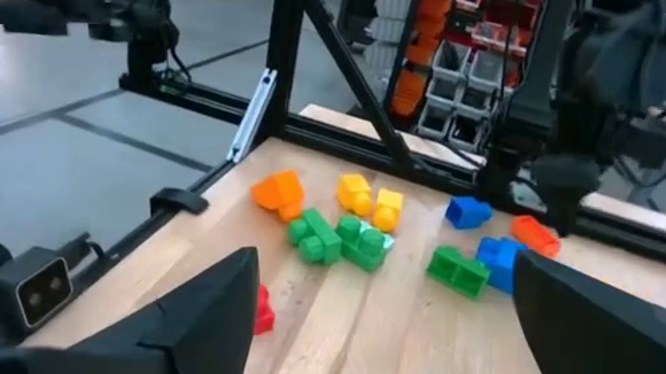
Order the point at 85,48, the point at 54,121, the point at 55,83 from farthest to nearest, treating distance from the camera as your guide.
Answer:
the point at 85,48 > the point at 55,83 > the point at 54,121

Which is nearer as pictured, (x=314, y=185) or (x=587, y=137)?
(x=587, y=137)

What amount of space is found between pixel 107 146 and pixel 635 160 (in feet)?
7.26

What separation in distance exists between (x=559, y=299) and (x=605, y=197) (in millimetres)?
788

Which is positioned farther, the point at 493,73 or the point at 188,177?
the point at 493,73

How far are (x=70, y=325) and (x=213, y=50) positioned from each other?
3.43m

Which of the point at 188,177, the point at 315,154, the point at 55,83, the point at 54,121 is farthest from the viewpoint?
the point at 55,83

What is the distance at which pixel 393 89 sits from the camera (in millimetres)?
2686

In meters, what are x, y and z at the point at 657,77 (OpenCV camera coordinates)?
(0.269, -0.091, 0.347)

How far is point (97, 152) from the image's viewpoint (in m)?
2.06

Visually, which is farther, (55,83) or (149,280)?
(55,83)

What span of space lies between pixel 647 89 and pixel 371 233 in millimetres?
285

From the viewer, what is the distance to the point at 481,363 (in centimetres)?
39.0

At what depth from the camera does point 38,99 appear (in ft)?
7.82

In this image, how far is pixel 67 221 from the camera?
1632 mm

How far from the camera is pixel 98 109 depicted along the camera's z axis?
242.6 centimetres

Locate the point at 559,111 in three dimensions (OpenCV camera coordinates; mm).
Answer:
(233, -77, 435)

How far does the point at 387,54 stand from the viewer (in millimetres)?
2658

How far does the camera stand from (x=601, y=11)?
0.39 metres

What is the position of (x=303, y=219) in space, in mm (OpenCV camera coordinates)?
(-32, 36, 487)

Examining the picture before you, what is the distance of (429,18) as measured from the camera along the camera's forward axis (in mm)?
2427

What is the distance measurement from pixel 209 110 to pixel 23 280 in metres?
0.45

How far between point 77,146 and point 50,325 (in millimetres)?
2011
